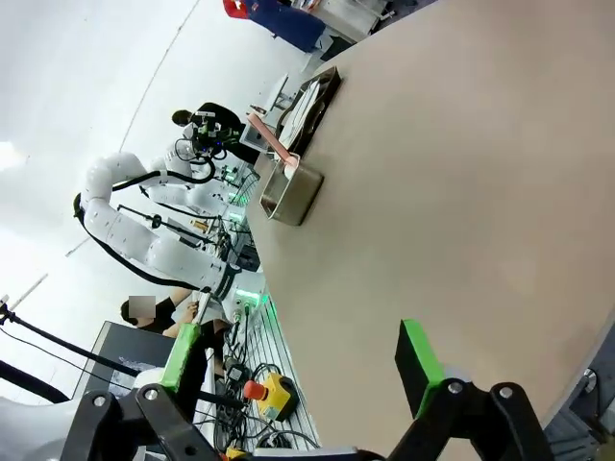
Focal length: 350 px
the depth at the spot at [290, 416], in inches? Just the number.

26.6

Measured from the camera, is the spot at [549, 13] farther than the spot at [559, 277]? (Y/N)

Y

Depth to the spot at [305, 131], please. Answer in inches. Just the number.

33.0

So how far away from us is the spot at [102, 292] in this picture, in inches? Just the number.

170.7

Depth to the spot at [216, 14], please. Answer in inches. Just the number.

179.8

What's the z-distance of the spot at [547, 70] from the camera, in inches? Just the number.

8.8

